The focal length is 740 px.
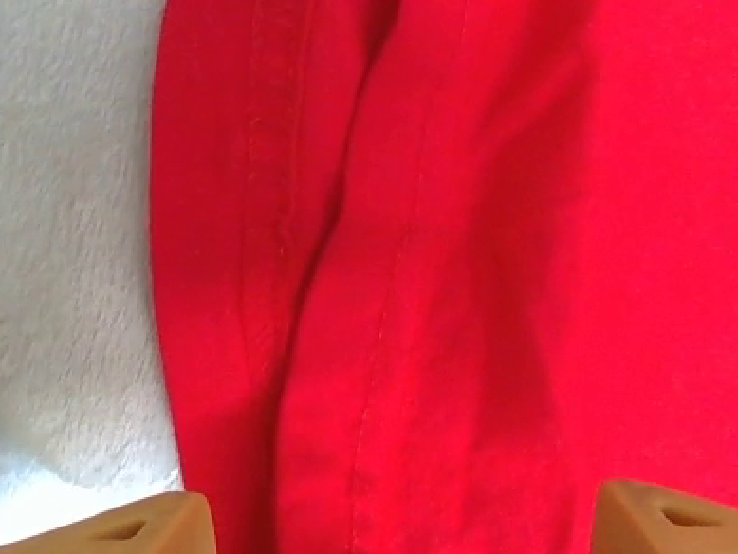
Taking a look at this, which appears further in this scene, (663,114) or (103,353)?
(663,114)

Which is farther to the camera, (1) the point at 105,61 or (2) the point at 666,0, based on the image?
(2) the point at 666,0

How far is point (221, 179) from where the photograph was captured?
0.375ft

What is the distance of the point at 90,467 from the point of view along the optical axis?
11.8cm

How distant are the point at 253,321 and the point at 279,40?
4.5 centimetres

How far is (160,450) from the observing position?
4.80 inches

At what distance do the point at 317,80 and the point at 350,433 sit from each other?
6.0cm

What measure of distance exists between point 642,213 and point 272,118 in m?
0.076

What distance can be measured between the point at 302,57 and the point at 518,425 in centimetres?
8.0

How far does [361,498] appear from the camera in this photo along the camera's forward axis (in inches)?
5.22

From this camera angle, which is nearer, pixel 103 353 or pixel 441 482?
pixel 103 353

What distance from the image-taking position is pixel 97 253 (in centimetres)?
11.3

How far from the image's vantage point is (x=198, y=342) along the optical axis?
11.8 centimetres

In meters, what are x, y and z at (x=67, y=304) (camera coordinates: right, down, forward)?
(-0.045, 0.004, 0.113)

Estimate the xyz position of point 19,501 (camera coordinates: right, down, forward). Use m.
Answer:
(-0.054, 0.034, 0.116)

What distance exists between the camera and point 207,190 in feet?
0.375

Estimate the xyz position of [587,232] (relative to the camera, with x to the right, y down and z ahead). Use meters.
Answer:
(0.041, -0.008, 0.139)

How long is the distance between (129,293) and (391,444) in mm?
53

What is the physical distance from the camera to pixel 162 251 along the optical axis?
11.4 centimetres

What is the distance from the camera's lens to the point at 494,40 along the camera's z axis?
12.6 cm
